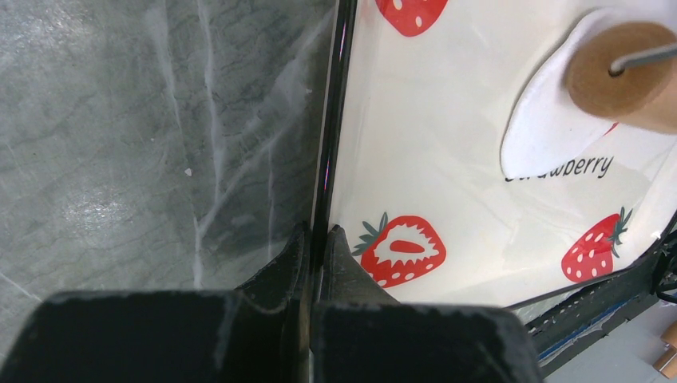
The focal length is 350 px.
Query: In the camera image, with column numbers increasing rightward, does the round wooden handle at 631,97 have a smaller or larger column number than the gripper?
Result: Larger
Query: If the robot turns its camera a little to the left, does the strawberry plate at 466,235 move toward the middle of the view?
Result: No
